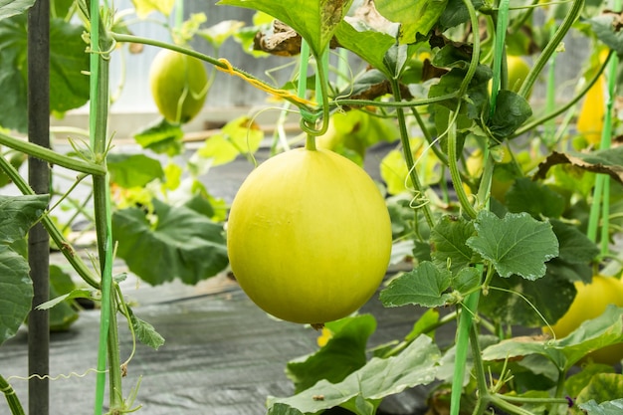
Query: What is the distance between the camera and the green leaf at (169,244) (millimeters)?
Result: Around 1779 mm.
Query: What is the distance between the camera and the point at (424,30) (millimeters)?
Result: Around 1105 mm.
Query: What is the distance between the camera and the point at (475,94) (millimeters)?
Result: Around 1097 mm.
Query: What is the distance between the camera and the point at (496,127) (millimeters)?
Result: Around 1105 mm.
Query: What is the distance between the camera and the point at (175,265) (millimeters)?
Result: Around 1771 mm.
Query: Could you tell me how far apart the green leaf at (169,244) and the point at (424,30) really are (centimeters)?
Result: Roughly 76.2 cm in a straight line.
